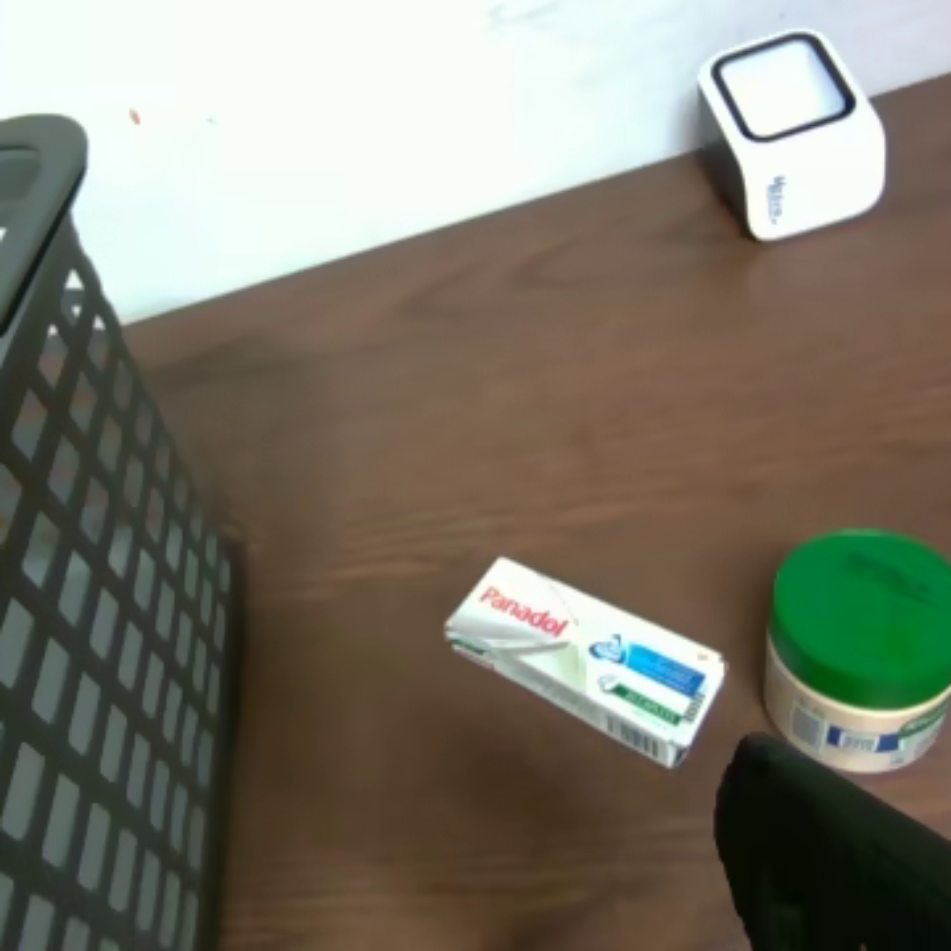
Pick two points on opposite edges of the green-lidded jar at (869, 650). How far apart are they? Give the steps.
True size ≈ 9.4 cm
Endpoints: (860, 771), (879, 531)
Apparent size = √((879 - 860)² + (771 - 531)²) = 241 px
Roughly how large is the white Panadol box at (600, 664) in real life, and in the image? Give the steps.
True size ≈ 12.1 cm
Endpoints: (468, 598), (704, 716)
Apparent size = √((704 - 468)² + (716 - 598)²) = 264 px
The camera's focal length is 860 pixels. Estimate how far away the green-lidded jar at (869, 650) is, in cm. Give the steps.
Depth = focal length · true size / apparent size = 860 · 9.4 / 241 = 33.5 cm
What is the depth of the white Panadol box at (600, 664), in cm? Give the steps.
Depth = focal length · true size / apparent size = 860 · 12.1 / 264 = 39.4 cm
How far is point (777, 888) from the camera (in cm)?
8.3
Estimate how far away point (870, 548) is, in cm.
32.5
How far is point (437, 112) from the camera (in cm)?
64.7
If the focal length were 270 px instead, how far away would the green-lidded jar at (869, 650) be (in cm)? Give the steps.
Depth = focal length · true size / apparent size = 270 · 9.4 / 241 = 10.5 cm
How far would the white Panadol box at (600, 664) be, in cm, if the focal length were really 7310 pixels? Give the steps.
Depth = focal length · true size / apparent size = 7310 · 12.1 / 264 = 335.0 cm
